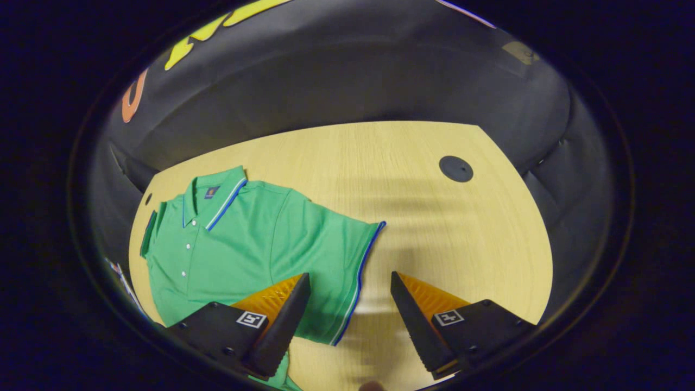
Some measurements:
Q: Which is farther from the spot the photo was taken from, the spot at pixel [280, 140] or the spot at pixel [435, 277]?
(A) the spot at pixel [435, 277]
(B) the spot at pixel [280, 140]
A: B
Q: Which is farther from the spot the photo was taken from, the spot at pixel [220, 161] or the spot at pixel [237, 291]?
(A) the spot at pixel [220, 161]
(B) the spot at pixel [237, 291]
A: A
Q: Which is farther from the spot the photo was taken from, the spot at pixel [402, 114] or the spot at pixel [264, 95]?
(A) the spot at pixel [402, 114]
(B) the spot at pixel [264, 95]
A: A
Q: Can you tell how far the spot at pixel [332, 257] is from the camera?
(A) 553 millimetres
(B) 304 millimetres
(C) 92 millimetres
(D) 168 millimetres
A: D
